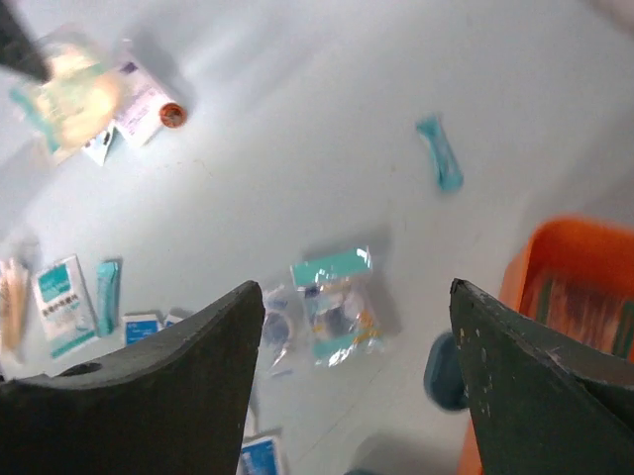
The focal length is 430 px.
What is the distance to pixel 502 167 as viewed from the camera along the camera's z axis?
382 mm

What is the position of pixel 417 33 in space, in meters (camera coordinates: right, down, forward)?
(0.105, -0.212, 0.433)

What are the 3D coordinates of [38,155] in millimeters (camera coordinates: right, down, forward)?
(-330, -97, 536)

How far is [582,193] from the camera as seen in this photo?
0.36 m

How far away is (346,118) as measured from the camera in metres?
0.44

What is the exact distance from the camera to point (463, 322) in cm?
12.6

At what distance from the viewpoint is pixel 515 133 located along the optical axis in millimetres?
385

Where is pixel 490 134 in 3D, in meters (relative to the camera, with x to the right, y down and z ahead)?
(0.166, -0.099, 0.391)

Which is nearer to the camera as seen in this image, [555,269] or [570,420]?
[570,420]

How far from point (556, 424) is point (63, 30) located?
26.63 inches

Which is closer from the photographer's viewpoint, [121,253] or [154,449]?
[154,449]

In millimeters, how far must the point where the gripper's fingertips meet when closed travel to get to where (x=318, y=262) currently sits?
249

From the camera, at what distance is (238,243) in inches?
17.33

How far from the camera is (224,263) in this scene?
1.444ft

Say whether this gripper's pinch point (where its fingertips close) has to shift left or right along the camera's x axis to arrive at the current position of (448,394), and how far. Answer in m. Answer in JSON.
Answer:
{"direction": "right", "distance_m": 0.064}

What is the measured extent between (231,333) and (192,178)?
1.263 feet

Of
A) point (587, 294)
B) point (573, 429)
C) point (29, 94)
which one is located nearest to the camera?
point (573, 429)

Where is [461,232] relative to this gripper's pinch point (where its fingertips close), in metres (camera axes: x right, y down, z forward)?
(0.119, -0.023, 0.232)

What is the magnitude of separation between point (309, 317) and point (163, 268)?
16.7cm

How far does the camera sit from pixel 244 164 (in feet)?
1.50

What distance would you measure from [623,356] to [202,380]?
362 mm

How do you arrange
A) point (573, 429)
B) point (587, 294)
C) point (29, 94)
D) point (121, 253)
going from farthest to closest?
point (121, 253), point (29, 94), point (587, 294), point (573, 429)

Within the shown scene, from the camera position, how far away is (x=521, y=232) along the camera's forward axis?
36.6 cm

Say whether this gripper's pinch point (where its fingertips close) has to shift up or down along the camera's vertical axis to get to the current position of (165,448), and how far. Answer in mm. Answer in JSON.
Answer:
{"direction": "down", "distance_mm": 19}

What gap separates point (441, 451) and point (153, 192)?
38.7cm

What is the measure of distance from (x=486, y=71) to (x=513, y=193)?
127mm

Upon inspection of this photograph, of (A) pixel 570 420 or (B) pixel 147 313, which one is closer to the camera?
(A) pixel 570 420
